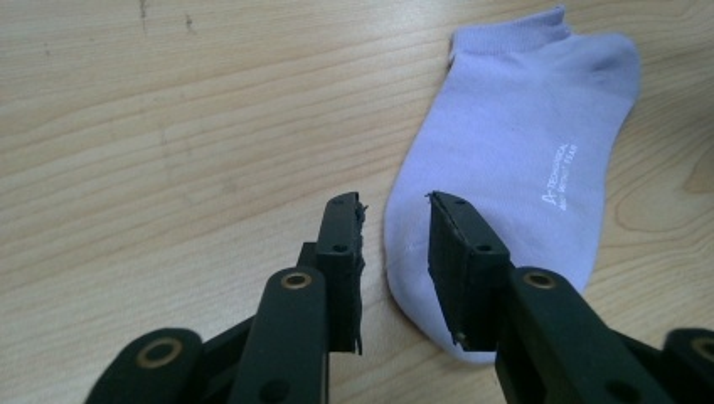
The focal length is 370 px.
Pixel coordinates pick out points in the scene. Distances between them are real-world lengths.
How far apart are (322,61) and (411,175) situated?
8.0 centimetres

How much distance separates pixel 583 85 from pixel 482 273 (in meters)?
0.161

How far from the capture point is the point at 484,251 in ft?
0.230

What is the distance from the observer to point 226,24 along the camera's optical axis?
0.614 ft

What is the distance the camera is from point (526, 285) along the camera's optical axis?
67 mm

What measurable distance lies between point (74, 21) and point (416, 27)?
173 mm

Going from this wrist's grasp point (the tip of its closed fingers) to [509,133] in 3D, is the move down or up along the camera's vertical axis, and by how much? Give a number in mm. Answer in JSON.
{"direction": "up", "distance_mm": 36}

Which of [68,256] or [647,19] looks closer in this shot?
[68,256]

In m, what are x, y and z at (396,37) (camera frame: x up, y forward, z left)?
(0.087, 0.194, -0.021)

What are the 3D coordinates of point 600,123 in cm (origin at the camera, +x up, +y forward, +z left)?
(3.8, 17.3, -11.6)

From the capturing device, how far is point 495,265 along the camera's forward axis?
7.0 centimetres

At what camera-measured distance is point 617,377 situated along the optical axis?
4.8cm

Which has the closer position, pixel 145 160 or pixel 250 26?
pixel 145 160

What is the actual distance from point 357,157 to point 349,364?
81mm

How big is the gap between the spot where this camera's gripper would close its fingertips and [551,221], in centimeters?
5.4

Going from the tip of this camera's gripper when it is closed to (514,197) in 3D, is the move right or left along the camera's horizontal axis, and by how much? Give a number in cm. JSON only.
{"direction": "right", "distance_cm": 4.3}

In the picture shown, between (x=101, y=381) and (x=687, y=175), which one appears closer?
(x=101, y=381)

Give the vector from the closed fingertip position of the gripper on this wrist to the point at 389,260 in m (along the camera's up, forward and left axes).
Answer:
(-0.012, 0.009, -0.001)

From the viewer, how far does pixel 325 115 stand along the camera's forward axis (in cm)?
16.5

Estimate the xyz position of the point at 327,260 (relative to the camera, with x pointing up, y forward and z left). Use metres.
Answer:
(-0.012, 0.073, 0.006)

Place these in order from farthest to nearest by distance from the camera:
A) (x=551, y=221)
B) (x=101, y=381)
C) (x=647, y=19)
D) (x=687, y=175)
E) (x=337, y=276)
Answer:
(x=647, y=19) → (x=687, y=175) → (x=551, y=221) → (x=337, y=276) → (x=101, y=381)

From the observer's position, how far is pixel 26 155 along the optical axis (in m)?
0.143

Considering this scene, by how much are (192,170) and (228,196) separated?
0.019 metres

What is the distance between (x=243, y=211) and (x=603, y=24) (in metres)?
0.233

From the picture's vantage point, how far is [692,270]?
145mm

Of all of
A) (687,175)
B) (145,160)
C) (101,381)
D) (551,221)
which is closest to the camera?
(101,381)

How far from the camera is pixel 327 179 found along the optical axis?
0.150 metres
